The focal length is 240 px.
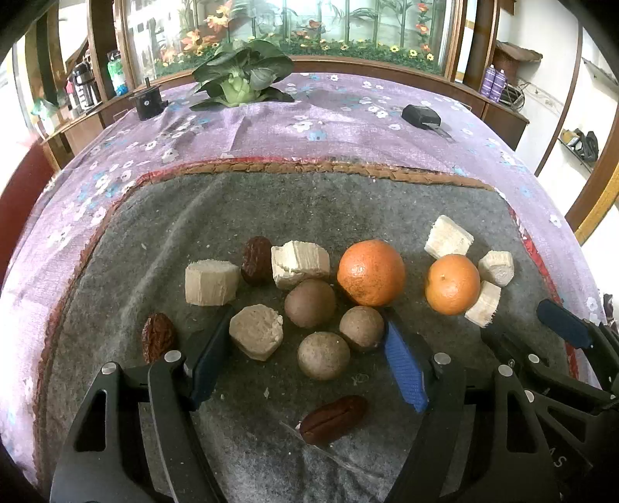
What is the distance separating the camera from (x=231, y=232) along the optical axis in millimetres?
150

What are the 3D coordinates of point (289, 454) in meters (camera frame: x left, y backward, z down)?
(0.008, -0.075, 0.087)

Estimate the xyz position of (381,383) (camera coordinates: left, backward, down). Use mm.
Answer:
(-35, -97, 62)

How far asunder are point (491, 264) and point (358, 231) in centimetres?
9.2

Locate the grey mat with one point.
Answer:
[309, 216]

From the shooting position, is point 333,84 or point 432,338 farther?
point 333,84

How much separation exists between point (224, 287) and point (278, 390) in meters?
0.055

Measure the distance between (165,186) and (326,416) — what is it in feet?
0.670

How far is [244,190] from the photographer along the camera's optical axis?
172 millimetres

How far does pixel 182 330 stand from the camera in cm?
10.9

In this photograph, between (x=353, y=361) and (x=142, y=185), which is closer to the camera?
(x=353, y=361)

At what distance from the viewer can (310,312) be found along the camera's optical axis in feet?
0.334

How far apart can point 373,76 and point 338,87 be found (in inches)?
31.61

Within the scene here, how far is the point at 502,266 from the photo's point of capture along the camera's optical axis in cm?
11.3

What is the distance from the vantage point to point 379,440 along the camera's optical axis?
0.261 feet

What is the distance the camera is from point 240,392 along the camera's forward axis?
92mm

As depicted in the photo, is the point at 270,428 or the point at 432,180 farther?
the point at 432,180

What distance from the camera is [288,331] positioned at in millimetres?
113
